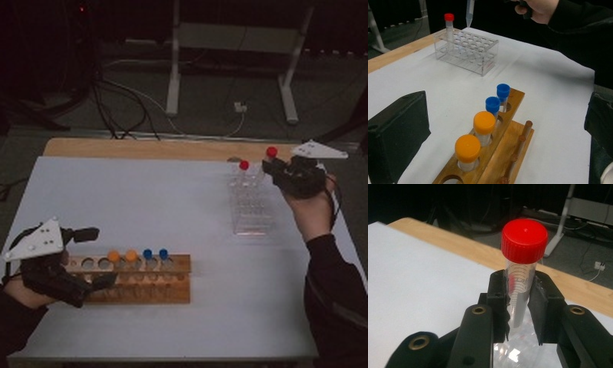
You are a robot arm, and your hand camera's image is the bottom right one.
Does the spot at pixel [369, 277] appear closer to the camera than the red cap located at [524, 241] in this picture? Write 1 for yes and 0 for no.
0

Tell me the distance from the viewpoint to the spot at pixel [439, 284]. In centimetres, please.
Maybe 35.1 centimetres.

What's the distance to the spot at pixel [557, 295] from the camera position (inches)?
2.8 inches.

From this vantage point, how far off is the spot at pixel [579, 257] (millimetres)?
Roughly 1397 millimetres.

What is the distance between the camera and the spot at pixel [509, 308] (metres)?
It's about 0.092 metres away.

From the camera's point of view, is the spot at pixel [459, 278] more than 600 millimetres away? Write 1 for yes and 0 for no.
0

